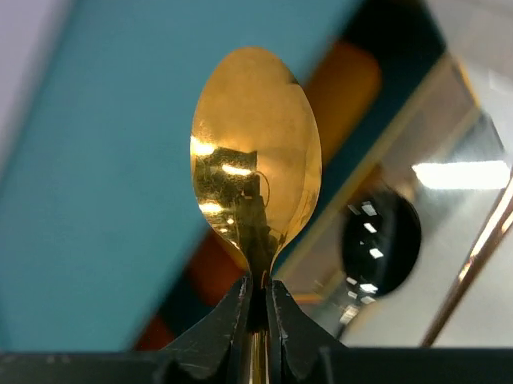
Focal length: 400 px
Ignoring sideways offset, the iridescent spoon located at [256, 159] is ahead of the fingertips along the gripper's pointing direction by 16mm.
